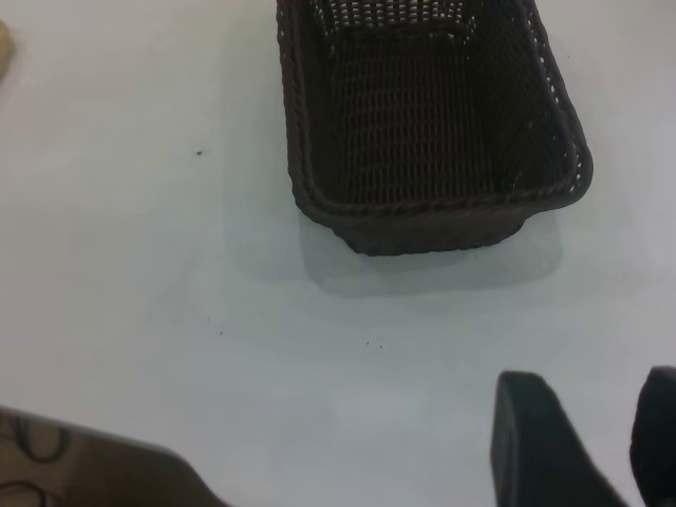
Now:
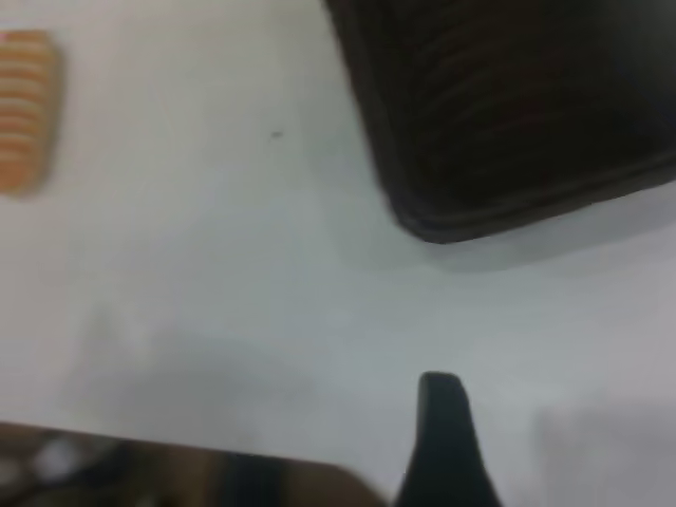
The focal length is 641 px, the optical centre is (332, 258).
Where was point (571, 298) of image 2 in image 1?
[427, 330]
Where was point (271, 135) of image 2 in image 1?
[194, 153]
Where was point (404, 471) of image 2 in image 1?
[246, 461]
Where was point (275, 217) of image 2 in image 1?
[178, 217]
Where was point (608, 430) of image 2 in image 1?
[441, 445]
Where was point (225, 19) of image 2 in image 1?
[177, 59]
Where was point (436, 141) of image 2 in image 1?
[339, 184]
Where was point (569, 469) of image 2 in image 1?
[402, 476]
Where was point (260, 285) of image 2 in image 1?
[147, 272]
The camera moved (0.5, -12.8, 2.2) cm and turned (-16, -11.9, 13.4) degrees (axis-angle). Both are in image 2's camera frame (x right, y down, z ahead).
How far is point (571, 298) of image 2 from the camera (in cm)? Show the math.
Same point in image 1: (427, 330)
Lens distortion: small
Corrected for the turn = (427, 330) rotated by (16, 11.9, -13.4) degrees = (565, 107)
Shift in y = 107 - 298 = -191 px
Pixels from centre = 107 - 258 = -151 px
Depth = (focal length * move down - pixels from centre * move ahead) / shift = (641 * (-12.8) - (-151) * 2.2) / (-191) = (-8204.8 - (-332.2)) / (-191) = -7872.6 / (-191) = 41.2 cm
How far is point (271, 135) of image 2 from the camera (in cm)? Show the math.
Same point in image 1: (194, 153)
Lens distortion: small
Corrected for the turn = (194, 153) rotated by (16, 11.9, -13.4) degrees = (280, -16)
Shift in y = -16 - 135 = -151 px
Pixels from centre = -16 - 258 = -274 px
Depth = (focal length * move down - pixels from centre * move ahead) / shift = (641 * (-12.8) - (-274) * 2.2) / (-151) = (-8204.8 - (-602.8)) / (-151) = -7602 / (-151) = 50.3 cm
